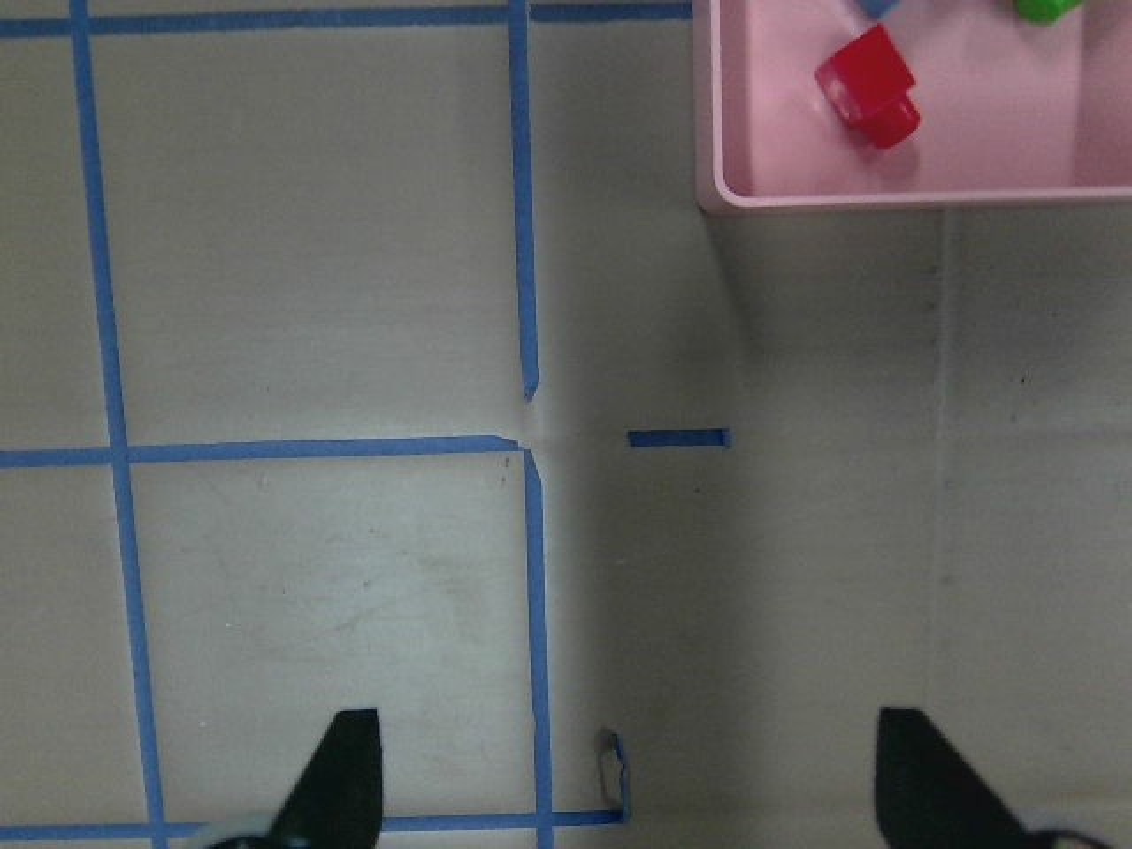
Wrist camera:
The actual length of the red brick is close to 5.9 centimetres.
The red brick has a depth from the camera of 42.3 centimetres.
